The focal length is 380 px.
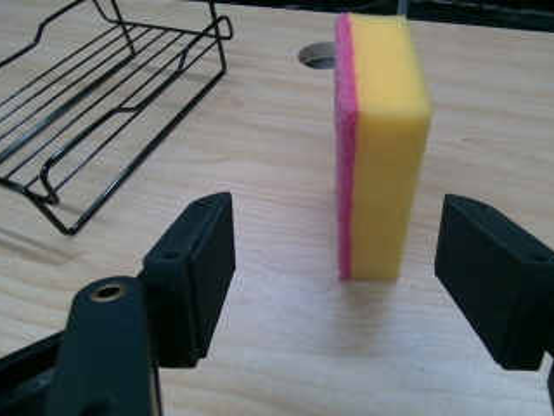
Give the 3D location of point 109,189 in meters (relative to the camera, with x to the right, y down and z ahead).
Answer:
(-0.112, -0.012, 0.262)

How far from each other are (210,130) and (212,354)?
171mm

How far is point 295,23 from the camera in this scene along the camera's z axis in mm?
393

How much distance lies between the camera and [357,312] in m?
0.187

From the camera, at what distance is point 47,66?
389mm

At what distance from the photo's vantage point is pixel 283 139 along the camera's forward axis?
0.909 ft

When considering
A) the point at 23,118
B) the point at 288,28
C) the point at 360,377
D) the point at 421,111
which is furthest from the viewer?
the point at 288,28

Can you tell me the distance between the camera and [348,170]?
0.464ft

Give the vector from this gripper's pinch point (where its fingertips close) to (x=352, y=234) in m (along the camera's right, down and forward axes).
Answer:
(0.017, 0.006, 0.057)

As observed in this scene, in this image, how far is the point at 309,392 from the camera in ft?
0.548

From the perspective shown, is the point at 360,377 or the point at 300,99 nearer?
the point at 360,377

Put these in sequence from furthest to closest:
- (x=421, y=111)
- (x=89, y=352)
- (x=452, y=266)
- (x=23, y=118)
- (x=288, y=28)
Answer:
(x=288, y=28), (x=23, y=118), (x=421, y=111), (x=452, y=266), (x=89, y=352)

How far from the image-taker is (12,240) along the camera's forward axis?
0.813 ft

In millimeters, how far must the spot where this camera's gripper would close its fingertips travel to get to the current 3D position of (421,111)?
49

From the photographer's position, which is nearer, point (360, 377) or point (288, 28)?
point (360, 377)

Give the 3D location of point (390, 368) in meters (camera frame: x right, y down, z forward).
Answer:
(0.052, 0.073, 0.168)

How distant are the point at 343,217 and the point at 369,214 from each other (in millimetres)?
12

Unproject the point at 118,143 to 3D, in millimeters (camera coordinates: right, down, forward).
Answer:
(-121, -50, 298)

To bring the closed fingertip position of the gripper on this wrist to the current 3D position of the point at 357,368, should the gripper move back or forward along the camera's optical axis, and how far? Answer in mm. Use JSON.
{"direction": "forward", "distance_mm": 59}

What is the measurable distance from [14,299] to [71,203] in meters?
0.069

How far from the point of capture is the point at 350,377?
16.8 cm

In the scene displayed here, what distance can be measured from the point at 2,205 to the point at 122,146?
8.6 cm

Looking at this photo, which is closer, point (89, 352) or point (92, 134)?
point (89, 352)

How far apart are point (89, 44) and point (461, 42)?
0.376m

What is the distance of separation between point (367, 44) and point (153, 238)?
16.3cm

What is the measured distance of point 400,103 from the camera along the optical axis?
12.2 cm

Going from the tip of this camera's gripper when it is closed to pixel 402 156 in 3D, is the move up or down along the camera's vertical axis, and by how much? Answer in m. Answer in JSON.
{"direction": "up", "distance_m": 0.025}
